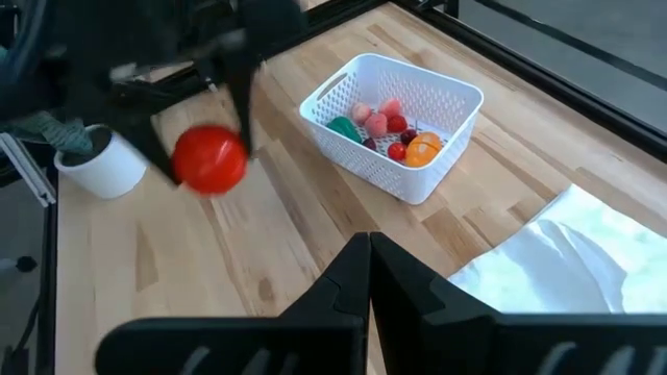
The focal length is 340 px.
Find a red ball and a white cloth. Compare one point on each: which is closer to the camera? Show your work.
Red ball: at (210, 157), depth ≈ 23.4 cm
White cloth: at (579, 264), depth ≈ 31.6 cm
Compare the depths: 23.4 < 31.6
Answer: red ball
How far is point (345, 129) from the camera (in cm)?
46.6
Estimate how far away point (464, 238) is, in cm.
38.7
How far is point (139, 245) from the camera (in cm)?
46.5
